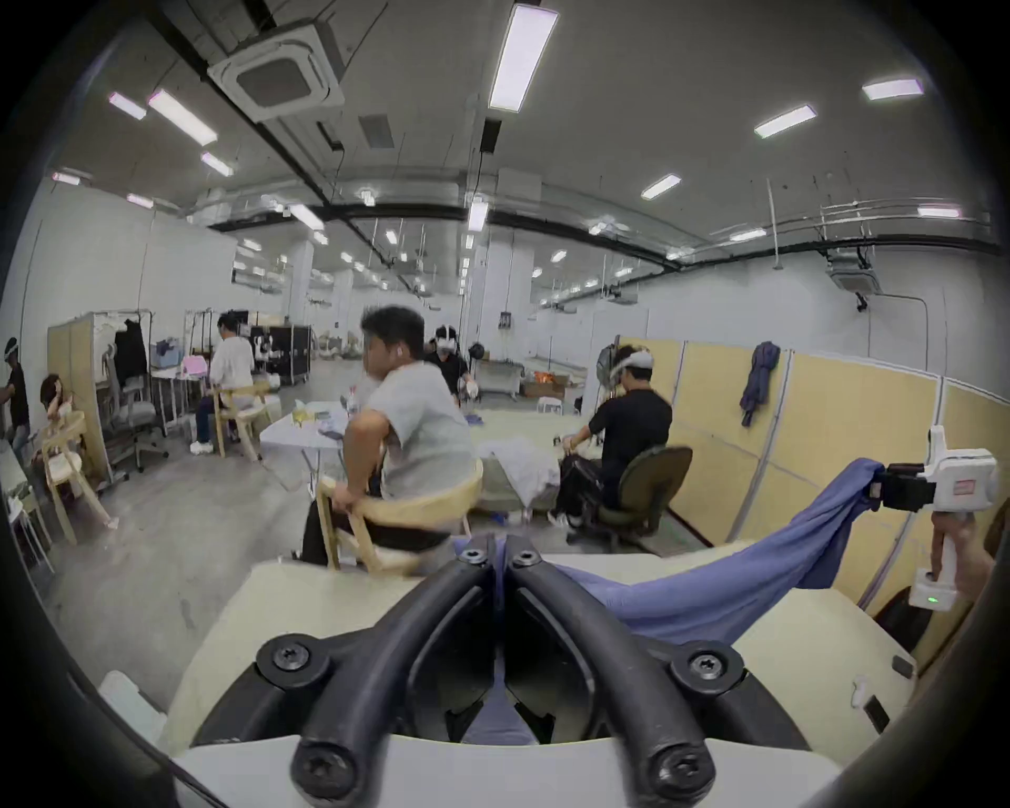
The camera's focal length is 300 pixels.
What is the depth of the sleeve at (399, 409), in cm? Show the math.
Actual size ≈ 14.5 cm
Opposite edges: (376, 389), (418, 425)
Size in the image = √((418 - 376)² + (425 - 389)²) = 55 px
Depth = focal length · actual size / size in the image = 300 · 14.5 / 55 = 79.1 cm
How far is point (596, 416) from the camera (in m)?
1.50
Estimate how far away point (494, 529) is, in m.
1.75
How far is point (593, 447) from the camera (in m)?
1.89
